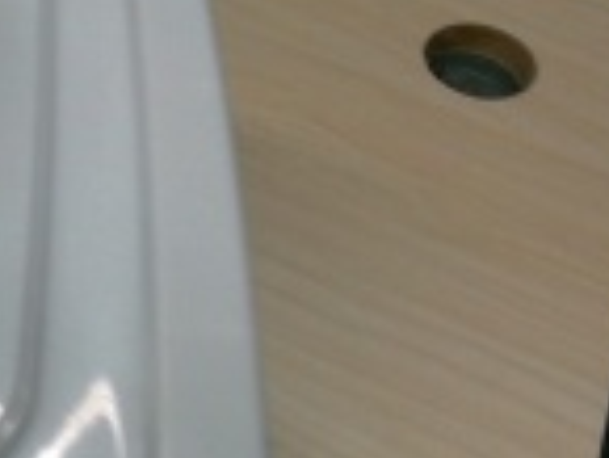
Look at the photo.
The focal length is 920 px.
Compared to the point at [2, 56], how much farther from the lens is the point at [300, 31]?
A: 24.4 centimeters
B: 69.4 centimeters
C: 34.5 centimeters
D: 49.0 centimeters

A

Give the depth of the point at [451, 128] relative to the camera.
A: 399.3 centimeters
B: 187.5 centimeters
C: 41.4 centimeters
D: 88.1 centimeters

C

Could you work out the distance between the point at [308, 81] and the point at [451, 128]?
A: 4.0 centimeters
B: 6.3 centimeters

B

